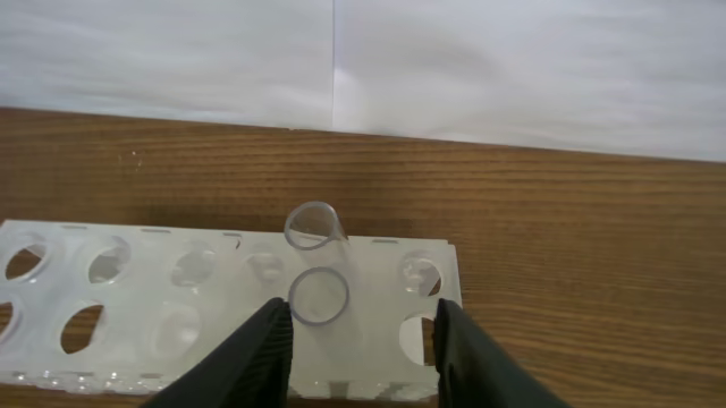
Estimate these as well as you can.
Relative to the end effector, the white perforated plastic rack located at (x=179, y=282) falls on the left.
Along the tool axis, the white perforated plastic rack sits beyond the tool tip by 3.3cm.
